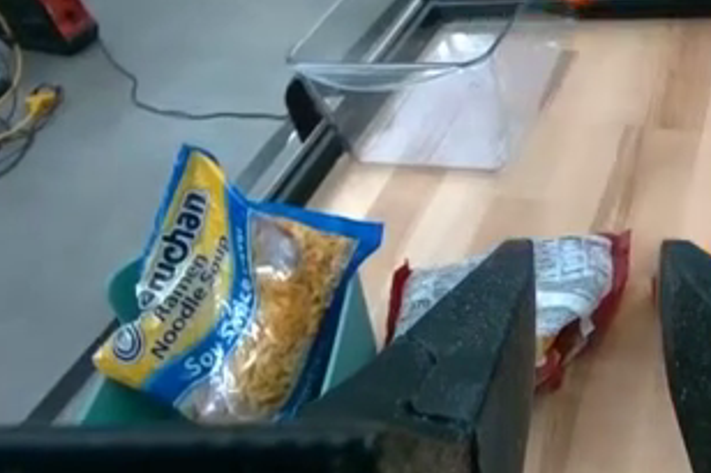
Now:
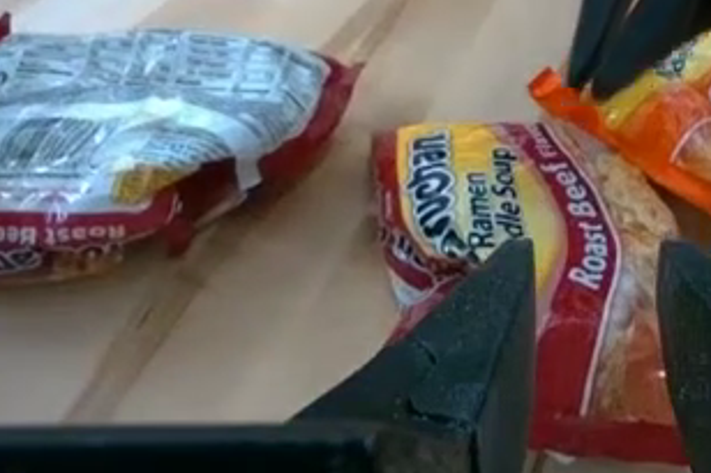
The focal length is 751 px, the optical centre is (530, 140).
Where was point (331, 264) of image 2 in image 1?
[652, 374]
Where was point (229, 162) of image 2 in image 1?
[577, 321]
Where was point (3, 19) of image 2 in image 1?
[405, 264]
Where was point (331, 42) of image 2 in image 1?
[596, 219]
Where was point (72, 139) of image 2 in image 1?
hidden
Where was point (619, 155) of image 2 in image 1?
out of view
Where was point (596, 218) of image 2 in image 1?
out of view
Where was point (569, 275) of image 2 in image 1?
out of view
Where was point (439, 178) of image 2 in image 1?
hidden
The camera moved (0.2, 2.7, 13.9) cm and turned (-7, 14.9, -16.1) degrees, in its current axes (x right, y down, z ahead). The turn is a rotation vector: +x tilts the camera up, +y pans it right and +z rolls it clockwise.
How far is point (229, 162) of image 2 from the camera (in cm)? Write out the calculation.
Match in image 1: (577, 321)
Lens distortion: small
With the camera's turn undone = (577, 321) rotated by (7, -14.9, 16.1) degrees = (343, 209)
Parallax in x = 343 - 229 = 114 px
Pixels from centre = 343 - 530 = -187 px
Depth = (focal length * move right - pixels from centre * move ahead) / parallax = (751 * 0.2 - (-187) * 13.9) / 114 = (150.2 - (-2599.3)) / 114 = 2749.5 / 114 = 24.1 cm
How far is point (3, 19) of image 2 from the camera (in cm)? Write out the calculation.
Match in image 1: (405, 264)
Lens distortion: too large to triangulate
Depth by eye: about 27.8 cm
